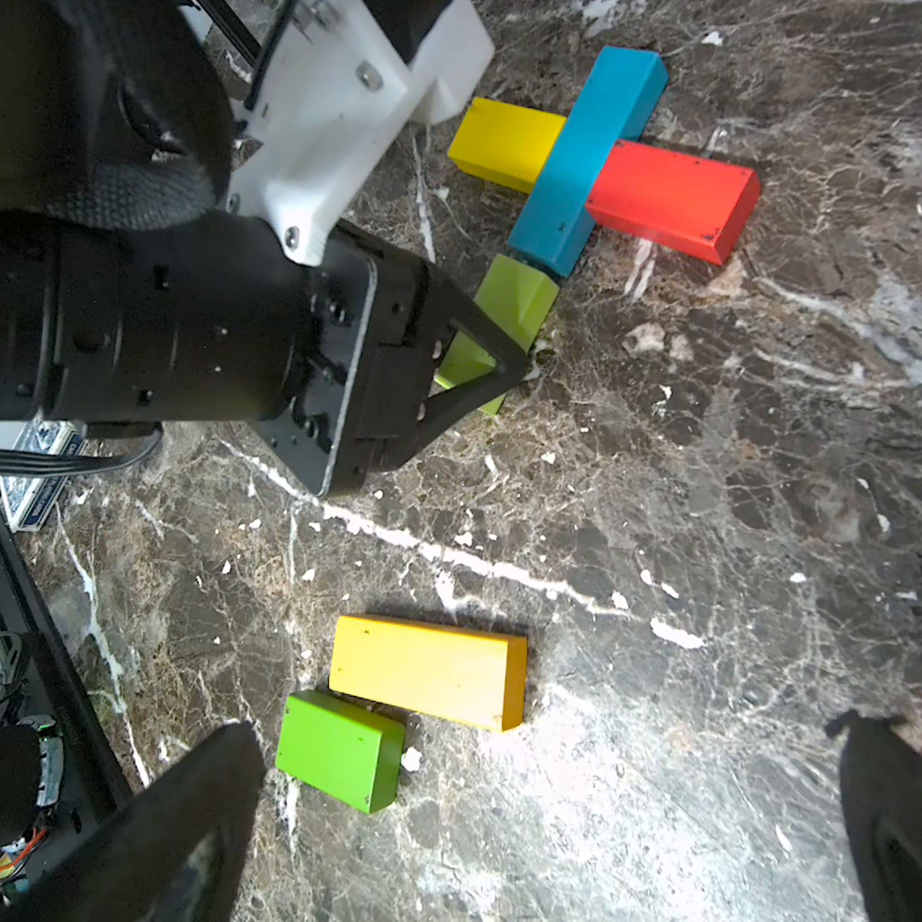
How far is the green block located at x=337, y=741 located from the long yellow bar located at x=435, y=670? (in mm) 59 millimeters
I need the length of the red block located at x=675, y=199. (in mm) 61 millimeters
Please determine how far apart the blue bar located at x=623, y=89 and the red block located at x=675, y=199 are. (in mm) 58 millimeters
